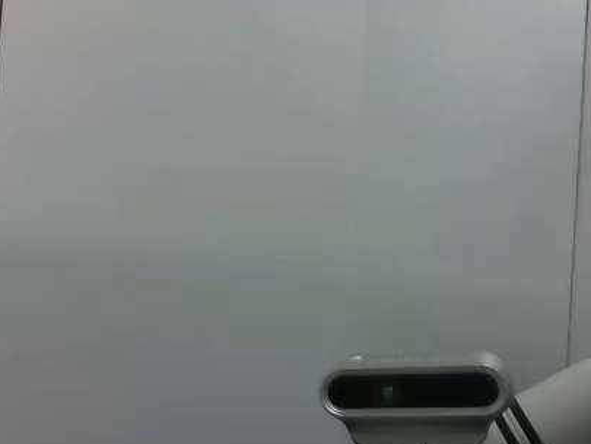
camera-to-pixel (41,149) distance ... 91.4 centimetres
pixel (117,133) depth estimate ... 92.1 centimetres
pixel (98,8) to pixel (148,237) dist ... 25.0 centimetres
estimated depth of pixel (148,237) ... 90.7 centimetres
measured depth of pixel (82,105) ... 92.4 centimetres
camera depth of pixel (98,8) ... 94.1 centimetres
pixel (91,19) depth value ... 93.8 centimetres
